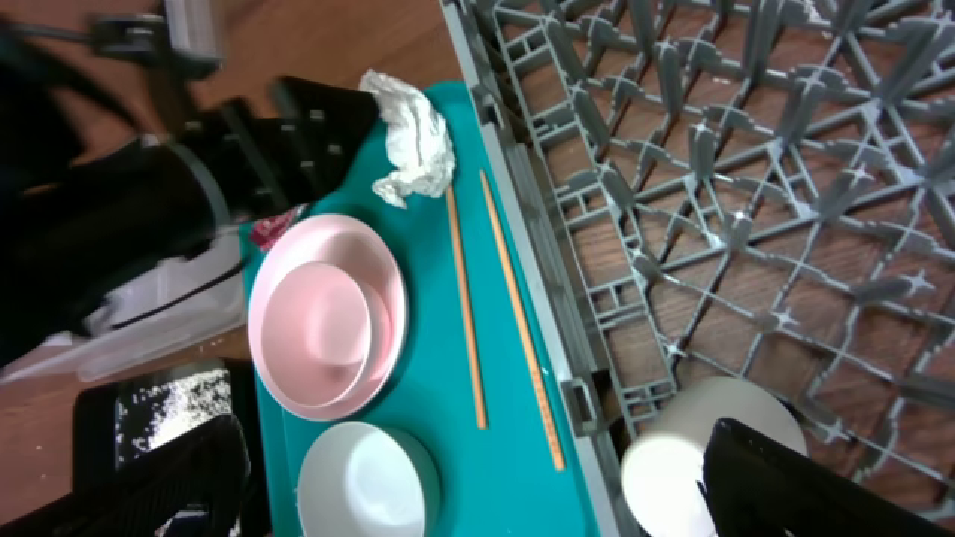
Between the white bowl at <369, 492> and the teal tray at <509, 497>, the object the gripper's fingertips would have to travel a shorter distance to reach is the teal tray.
As seen in the photo, from the dish rack at <721, 275> the gripper is off to the left.
As seen in the photo, from the gripper the chopstick at <528, 355> is off to the right.
Looking at the image, the white bowl at <369, 492> is positioned relative to the dish rack at <721, 275> in this vertical direction: down.
Vertical direction in the photo, the teal tray at <509, 497> to the chopstick at <528, 355>: up.
